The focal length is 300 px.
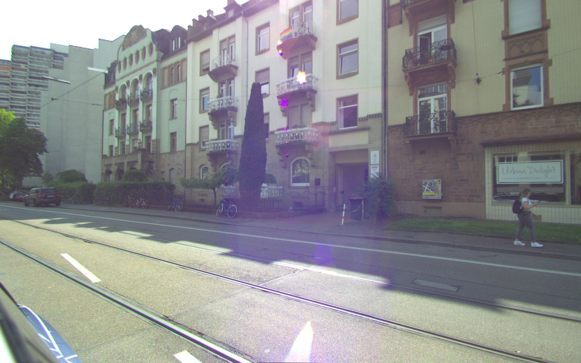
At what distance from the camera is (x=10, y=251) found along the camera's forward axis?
7.31 meters

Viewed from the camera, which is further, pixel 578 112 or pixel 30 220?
pixel 30 220

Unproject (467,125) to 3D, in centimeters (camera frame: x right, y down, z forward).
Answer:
(909, -270, 1514)

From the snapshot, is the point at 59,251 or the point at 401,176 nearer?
the point at 59,251

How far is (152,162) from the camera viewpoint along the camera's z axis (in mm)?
32329

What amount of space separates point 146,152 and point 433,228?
29.3 meters

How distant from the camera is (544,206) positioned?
1321cm

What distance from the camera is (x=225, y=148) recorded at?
80.0 feet

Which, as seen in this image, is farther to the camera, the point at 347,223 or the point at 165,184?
the point at 165,184

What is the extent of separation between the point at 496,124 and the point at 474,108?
1.23 m

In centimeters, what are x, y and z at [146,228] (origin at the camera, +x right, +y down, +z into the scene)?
(-573, 191, 1237)

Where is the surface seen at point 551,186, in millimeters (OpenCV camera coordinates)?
(13883, 297, 15799)

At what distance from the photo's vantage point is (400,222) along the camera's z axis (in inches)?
497

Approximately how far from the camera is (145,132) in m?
33.8

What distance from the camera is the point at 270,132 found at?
23095mm

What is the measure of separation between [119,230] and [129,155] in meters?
24.3

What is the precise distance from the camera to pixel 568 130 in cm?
1285

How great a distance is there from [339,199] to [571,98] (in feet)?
41.1

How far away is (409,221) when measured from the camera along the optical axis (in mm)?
12740

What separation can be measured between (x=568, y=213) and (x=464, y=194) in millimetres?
3846

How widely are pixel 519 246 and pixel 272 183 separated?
13387mm

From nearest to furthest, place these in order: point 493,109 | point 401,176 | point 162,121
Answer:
point 493,109, point 401,176, point 162,121

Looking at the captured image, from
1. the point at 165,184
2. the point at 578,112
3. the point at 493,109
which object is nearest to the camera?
the point at 578,112
